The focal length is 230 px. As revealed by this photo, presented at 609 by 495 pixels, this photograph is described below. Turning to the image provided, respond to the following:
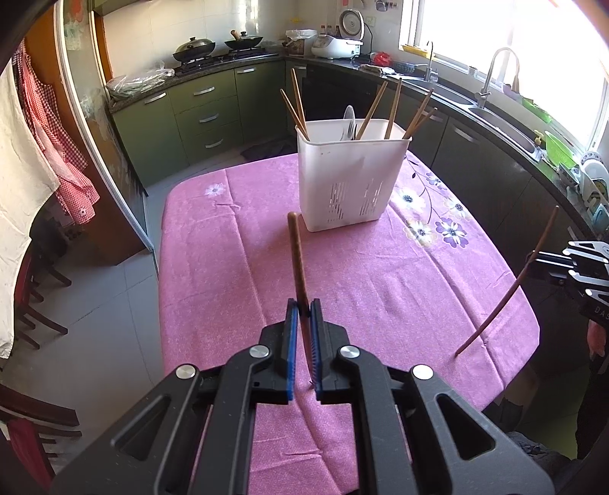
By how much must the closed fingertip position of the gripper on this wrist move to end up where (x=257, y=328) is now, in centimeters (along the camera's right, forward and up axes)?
(-5.4, 14.4, -6.3)

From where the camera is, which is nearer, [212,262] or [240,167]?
[212,262]

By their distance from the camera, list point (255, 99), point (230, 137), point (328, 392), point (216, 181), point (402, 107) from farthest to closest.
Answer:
point (230, 137) → point (255, 99) → point (402, 107) → point (216, 181) → point (328, 392)

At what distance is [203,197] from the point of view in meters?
0.417

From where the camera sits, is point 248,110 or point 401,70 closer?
point 401,70

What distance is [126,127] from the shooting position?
1041 mm

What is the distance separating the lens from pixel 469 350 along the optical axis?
9.62 inches

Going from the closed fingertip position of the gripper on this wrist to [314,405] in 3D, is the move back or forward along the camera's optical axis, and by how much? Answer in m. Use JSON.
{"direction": "forward", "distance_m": 0.089}

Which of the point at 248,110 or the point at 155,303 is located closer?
the point at 155,303

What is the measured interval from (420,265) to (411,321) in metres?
0.095

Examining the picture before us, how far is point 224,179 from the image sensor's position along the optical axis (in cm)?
44.8

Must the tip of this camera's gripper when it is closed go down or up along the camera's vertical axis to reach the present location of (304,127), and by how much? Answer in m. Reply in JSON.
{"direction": "up", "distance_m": 0.185}

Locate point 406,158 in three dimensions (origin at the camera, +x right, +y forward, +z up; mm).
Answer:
(257, 507, 224)

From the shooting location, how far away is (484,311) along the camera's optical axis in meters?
0.276

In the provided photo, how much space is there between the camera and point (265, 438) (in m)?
0.194

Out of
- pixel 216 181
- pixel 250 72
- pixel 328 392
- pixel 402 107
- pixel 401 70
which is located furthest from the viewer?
pixel 250 72

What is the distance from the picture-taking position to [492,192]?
672mm

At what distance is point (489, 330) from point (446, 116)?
0.836 m

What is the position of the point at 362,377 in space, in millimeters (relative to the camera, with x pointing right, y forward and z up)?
(20, 67, -42)

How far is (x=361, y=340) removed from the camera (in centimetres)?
26.5

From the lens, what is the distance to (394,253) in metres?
0.342

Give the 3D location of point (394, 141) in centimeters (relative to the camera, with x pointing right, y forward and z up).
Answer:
(11.2, 24.8, 13.1)

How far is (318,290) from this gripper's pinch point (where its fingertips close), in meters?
0.178

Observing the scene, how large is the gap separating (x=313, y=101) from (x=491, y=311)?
1.516 meters

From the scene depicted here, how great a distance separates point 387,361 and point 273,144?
74.77 inches

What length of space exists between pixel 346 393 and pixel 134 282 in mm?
1419

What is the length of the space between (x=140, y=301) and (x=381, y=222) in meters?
1.236
